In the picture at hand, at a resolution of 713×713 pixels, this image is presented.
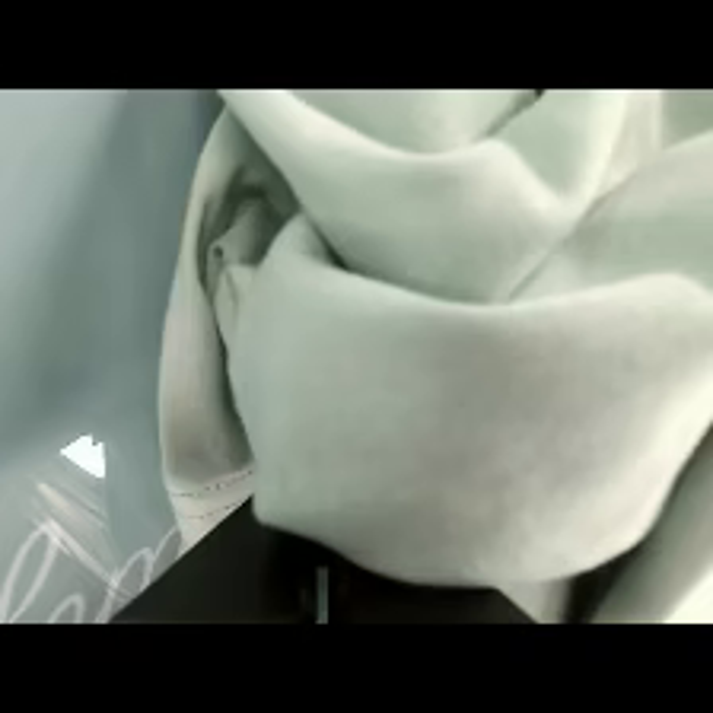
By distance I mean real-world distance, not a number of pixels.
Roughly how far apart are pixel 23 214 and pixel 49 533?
0.225ft

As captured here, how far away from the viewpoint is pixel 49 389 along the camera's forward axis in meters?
0.156

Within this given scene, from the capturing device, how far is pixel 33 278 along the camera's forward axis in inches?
5.75

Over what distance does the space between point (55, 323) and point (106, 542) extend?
0.182ft

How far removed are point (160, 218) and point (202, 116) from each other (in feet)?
0.078

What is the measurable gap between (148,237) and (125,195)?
0.010 m

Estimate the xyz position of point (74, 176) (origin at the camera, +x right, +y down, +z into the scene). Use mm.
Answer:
(-49, -37, 147)

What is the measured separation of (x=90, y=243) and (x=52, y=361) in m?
0.025

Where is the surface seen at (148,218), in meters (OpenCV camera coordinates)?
(-0.039, -0.032, 0.162)

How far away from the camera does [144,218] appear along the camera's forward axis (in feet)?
0.528

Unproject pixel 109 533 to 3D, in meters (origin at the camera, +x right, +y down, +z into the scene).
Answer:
(-0.051, 0.038, 0.177)

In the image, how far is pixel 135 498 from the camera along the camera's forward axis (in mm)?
180

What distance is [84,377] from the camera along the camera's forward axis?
0.161 metres

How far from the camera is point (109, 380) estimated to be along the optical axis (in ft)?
0.545

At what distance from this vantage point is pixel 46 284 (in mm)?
148

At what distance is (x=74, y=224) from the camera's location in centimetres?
14.9

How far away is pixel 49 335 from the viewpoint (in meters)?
0.152

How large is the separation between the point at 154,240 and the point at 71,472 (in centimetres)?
5.3
